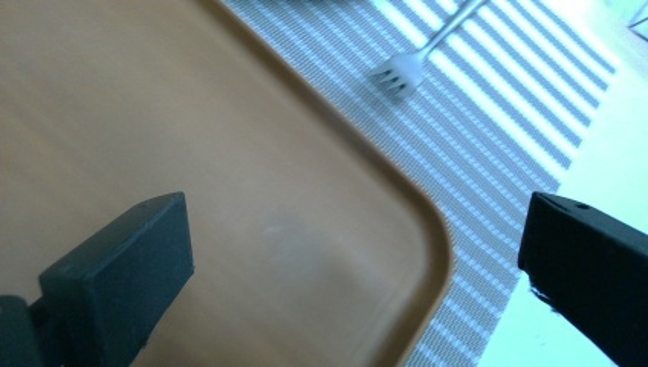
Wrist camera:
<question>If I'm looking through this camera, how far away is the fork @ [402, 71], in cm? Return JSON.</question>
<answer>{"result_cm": 19.2}</answer>
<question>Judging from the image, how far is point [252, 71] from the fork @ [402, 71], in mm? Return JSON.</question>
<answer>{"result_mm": 86}</answer>
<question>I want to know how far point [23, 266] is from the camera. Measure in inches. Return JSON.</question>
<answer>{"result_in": 4.5}</answer>
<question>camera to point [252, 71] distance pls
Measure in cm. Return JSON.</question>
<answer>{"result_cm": 16.3}</answer>
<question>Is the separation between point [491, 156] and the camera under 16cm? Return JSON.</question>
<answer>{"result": false}</answer>
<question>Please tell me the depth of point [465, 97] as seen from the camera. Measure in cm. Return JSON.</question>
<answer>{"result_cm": 20.6}</answer>
